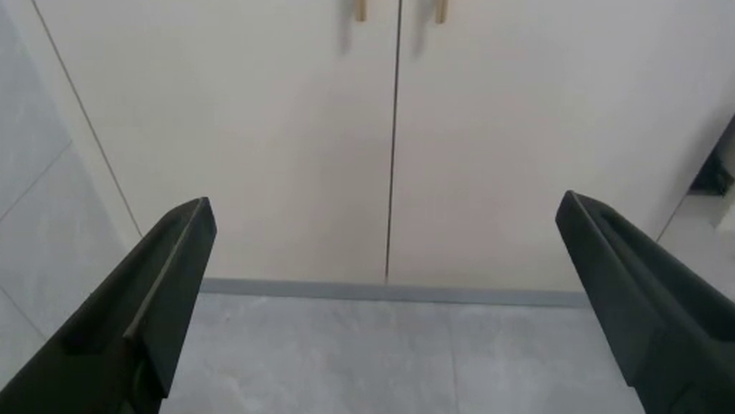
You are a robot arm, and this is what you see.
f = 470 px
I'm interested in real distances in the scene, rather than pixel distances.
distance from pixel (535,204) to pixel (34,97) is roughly 27.0 in
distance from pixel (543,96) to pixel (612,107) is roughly 3.7 in
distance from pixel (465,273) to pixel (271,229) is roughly 13.8 in
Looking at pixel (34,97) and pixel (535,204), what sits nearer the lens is pixel (34,97).
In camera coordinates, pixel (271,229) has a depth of 29.3 in.
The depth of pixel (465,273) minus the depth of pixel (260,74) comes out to 10.3 in.
